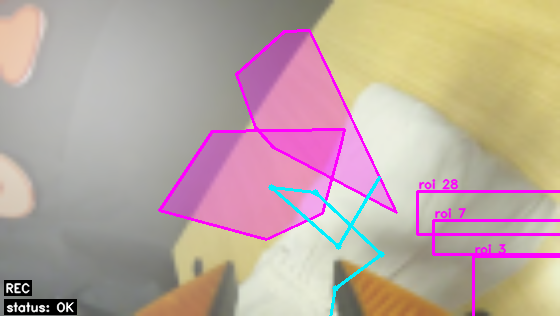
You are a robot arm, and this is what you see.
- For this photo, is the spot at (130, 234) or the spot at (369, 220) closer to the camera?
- the spot at (369, 220)
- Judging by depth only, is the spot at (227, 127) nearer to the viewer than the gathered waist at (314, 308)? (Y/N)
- N
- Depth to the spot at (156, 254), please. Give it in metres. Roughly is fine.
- approx. 0.70 m
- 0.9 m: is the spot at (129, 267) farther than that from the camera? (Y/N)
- N
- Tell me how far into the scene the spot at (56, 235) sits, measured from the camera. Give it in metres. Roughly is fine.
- approx. 0.49 m
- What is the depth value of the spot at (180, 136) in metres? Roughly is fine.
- approx. 0.46 m
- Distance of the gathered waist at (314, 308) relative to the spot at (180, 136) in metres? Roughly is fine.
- approx. 0.37 m
